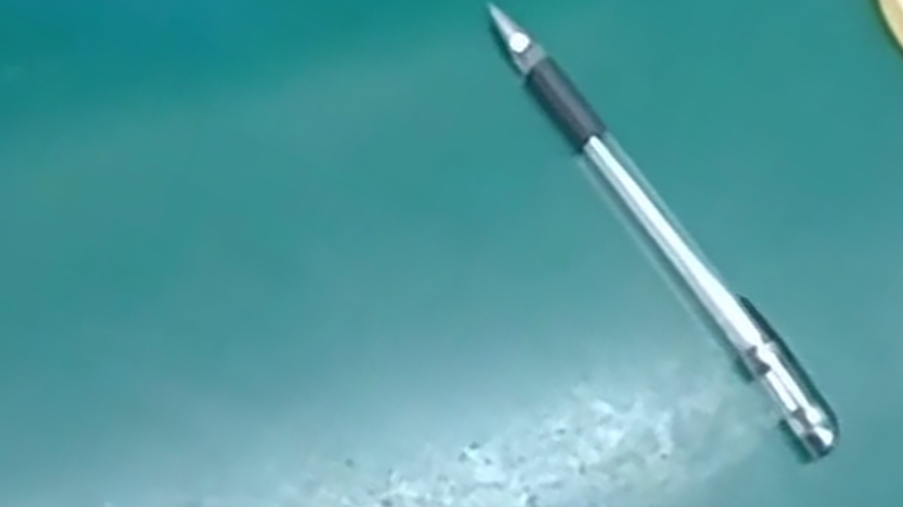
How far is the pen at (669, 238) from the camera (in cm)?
35.9
